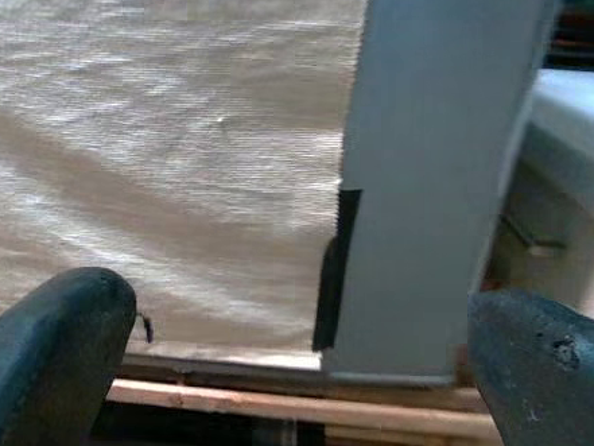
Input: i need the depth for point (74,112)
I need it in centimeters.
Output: 28.9 centimeters
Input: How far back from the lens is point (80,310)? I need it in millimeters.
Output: 77 millimeters
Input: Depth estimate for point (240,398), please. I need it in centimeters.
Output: 37.6 centimeters
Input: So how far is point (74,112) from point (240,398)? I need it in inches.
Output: 8.6 inches
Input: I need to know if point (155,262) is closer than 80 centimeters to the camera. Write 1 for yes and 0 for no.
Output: 1
